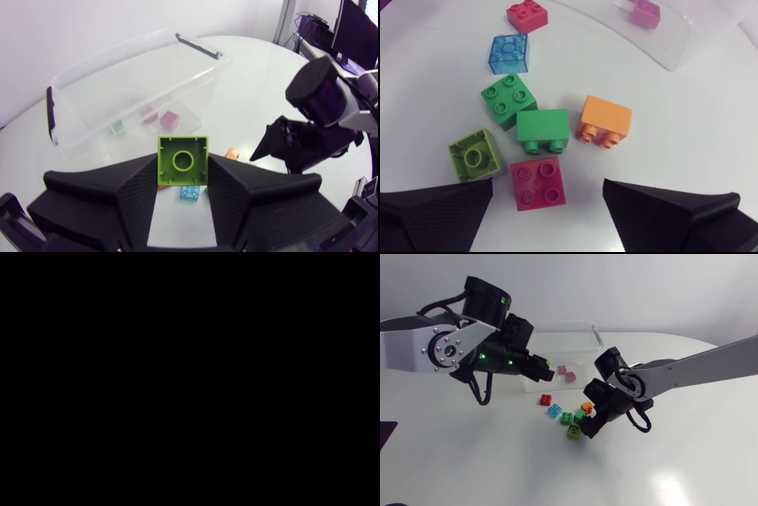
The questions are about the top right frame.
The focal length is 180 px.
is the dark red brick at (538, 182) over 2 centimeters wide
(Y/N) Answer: Y
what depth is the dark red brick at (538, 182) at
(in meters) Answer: Around 0.113 meters
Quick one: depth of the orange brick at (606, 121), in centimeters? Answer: Around 11.0 centimeters
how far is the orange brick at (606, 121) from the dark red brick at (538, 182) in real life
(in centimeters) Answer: Around 5.7 centimeters
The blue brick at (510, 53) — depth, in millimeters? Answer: Around 139 millimeters
